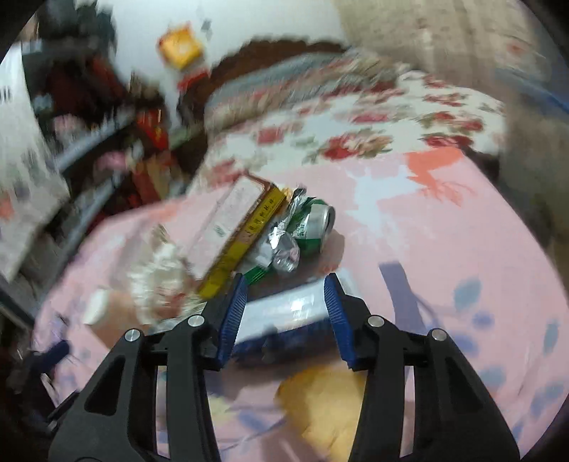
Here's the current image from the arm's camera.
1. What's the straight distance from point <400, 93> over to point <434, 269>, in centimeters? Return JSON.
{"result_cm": 116.5}
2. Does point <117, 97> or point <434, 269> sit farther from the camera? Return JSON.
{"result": "point <117, 97>"}
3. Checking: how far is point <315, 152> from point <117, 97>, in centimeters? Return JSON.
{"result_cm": 178.8}
